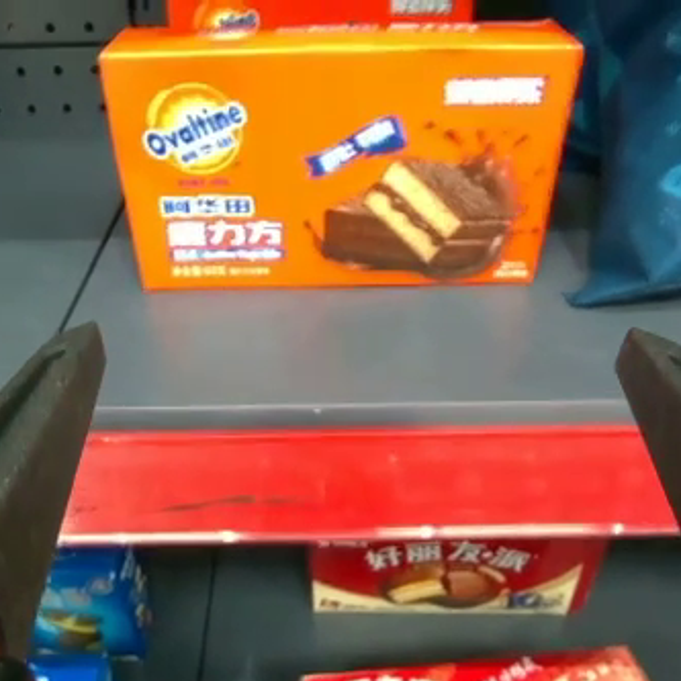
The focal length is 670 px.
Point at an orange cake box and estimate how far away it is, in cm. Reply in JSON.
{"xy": [336, 154], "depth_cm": 26.6}
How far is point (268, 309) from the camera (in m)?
0.288
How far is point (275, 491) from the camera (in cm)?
23.8
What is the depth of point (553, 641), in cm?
61.3
